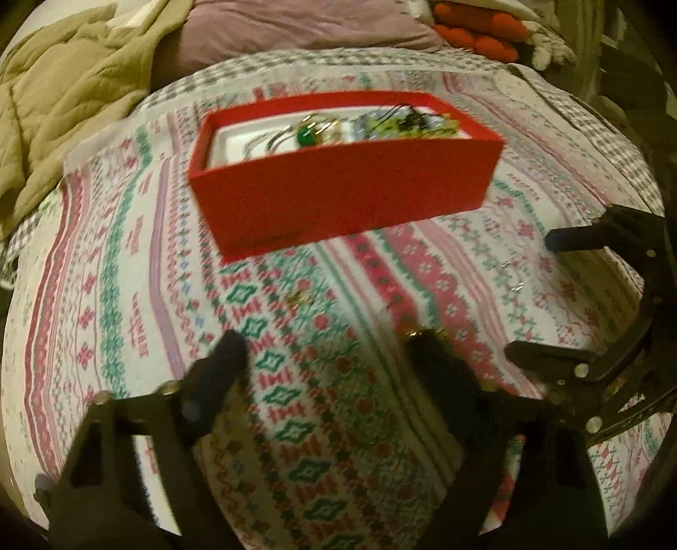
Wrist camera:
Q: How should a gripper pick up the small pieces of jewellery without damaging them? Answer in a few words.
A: Gently, with a light pinch.
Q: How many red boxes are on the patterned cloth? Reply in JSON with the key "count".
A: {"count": 1}
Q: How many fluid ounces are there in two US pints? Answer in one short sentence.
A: Two US pints equal 32 US fluid ounces.
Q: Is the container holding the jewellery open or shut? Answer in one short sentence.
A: It is open at the top, with its contents showing.
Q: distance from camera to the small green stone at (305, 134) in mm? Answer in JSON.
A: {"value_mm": 128}
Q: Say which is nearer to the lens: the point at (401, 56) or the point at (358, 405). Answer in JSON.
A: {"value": "point at (358, 405)"}
